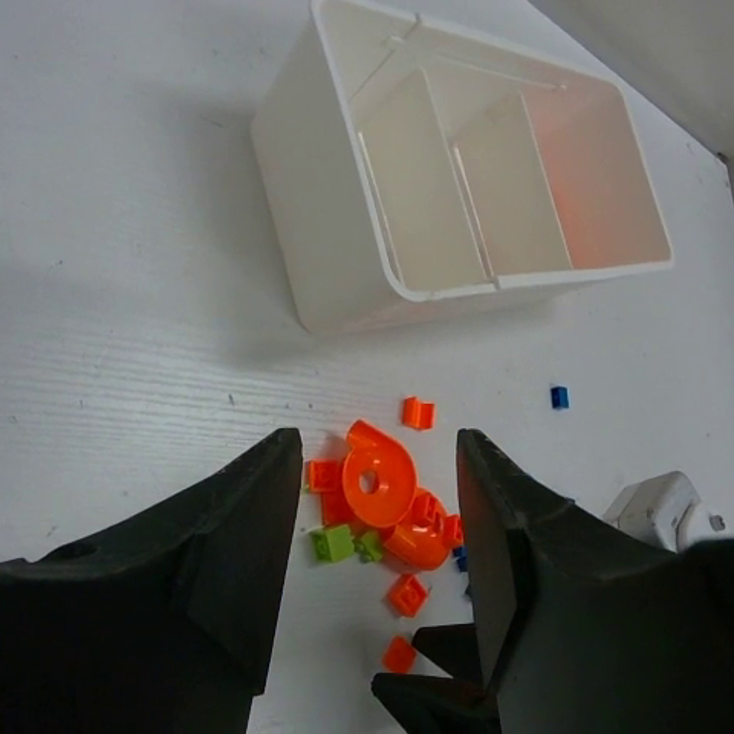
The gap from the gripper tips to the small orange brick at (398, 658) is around 0.211 metres.
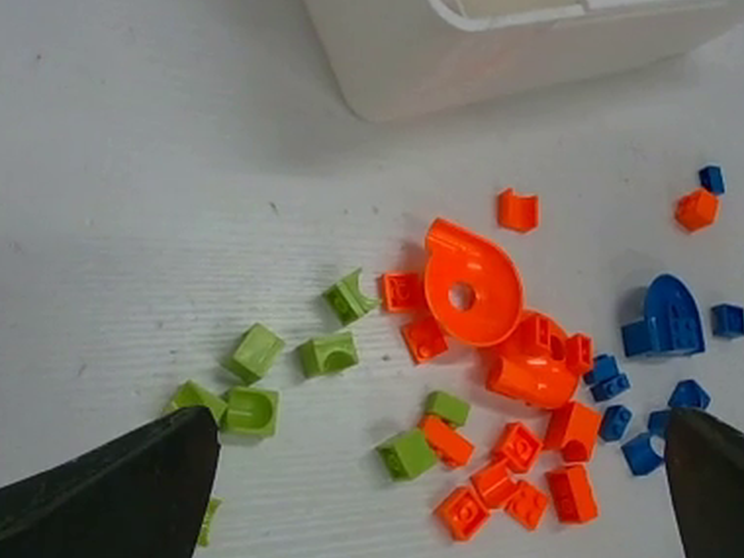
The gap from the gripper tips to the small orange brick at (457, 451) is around 0.164 metres.
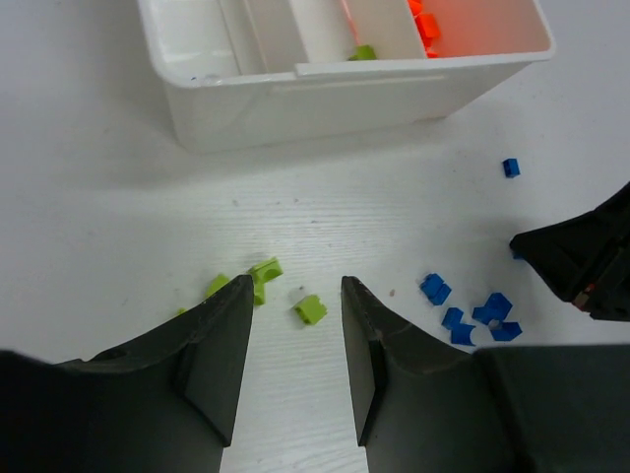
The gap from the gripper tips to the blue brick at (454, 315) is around 0.184 metres.
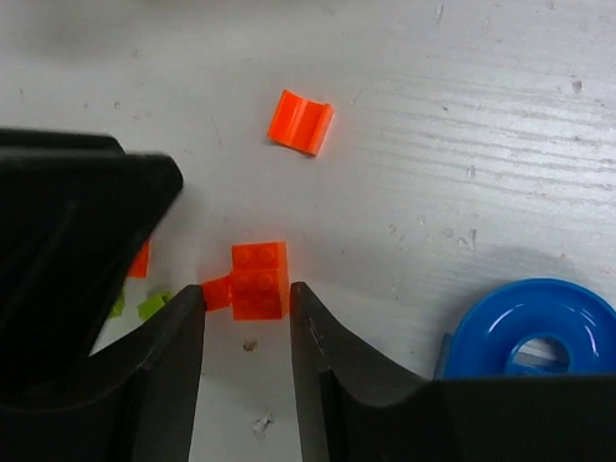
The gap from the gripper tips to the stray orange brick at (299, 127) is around 0.054 metres.
